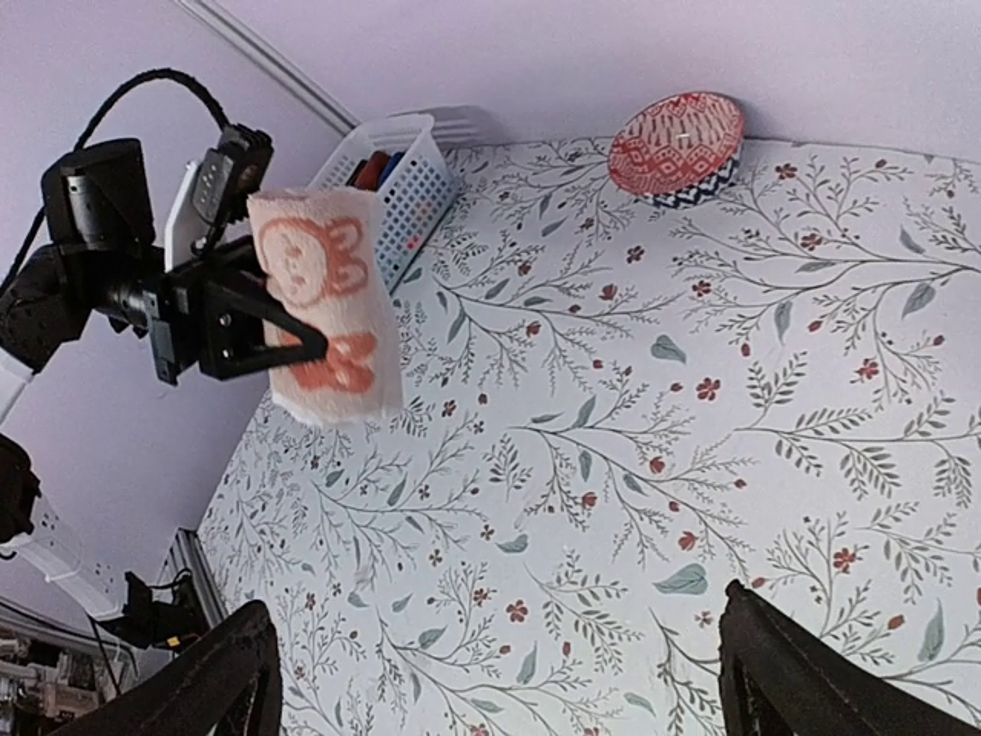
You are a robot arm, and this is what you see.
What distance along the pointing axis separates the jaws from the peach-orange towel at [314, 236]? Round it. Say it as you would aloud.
eighteen centimetres
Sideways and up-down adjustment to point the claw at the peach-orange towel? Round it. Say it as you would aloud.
left: eight centimetres, up: four centimetres
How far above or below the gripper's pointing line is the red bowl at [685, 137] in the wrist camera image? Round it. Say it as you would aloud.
up: nine centimetres
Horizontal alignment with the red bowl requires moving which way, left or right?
right
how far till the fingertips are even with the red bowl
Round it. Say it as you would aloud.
thirty-nine centimetres
